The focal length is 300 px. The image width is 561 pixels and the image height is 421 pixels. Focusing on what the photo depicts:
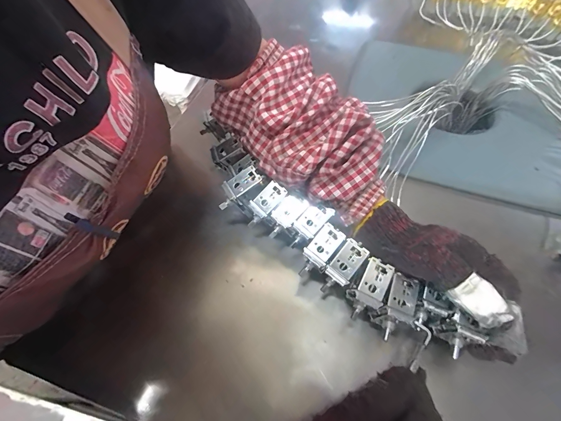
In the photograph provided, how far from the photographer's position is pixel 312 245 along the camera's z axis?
0.28 m

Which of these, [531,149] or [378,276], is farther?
[531,149]

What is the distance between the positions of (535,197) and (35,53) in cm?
50.7

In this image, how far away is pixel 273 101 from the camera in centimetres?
27.8

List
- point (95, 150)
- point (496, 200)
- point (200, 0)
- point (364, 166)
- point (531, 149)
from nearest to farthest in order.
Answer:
point (95, 150)
point (200, 0)
point (364, 166)
point (496, 200)
point (531, 149)

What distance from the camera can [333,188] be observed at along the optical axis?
274mm

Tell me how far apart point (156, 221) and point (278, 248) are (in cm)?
18.8

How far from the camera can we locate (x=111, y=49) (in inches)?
7.87

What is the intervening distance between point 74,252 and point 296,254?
207 millimetres

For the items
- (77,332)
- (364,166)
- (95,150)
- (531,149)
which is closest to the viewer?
(95,150)

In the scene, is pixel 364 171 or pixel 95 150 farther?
pixel 364 171

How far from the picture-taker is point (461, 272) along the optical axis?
0.23 metres

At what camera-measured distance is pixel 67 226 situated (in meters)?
0.21

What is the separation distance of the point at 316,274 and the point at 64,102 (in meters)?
0.26

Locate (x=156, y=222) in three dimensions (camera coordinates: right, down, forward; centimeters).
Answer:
(-17.3, 1.7, 41.8)

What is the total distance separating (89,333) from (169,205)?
0.18m

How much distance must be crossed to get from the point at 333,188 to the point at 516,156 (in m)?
0.32

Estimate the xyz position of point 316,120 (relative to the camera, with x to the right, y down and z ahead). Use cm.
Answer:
(3.6, -8.9, 29.6)

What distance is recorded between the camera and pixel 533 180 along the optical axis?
0.39m

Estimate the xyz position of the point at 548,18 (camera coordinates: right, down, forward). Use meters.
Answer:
(0.524, -0.375, 0.586)

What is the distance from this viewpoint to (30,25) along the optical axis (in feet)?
0.51

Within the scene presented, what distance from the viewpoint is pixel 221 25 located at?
0.24m
